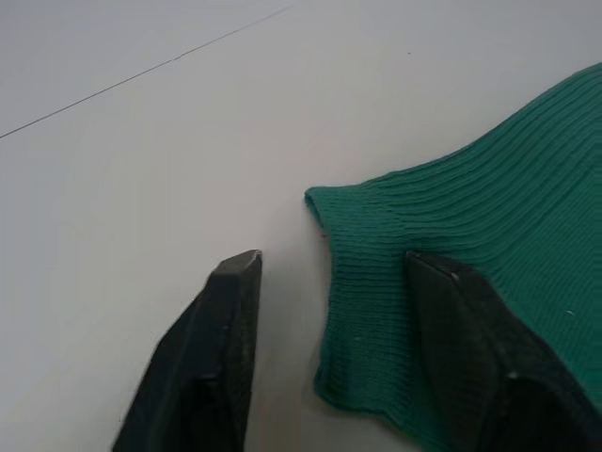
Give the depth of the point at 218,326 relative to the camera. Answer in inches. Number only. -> 2.5
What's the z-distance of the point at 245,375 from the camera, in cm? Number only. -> 7.3
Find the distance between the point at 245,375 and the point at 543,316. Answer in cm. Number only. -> 7.4
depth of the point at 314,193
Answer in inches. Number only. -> 4.5
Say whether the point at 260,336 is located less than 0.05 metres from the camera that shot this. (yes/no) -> no
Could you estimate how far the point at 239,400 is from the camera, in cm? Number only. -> 6.7
